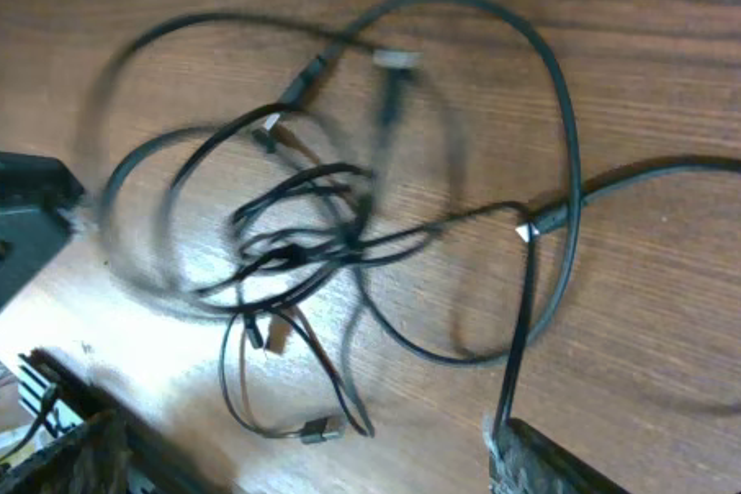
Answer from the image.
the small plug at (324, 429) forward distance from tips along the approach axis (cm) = 17.3
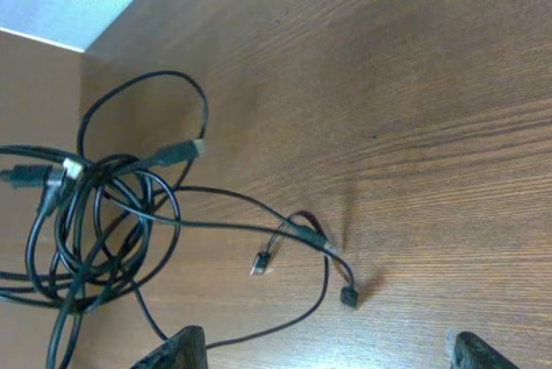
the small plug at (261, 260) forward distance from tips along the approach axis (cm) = 33.2
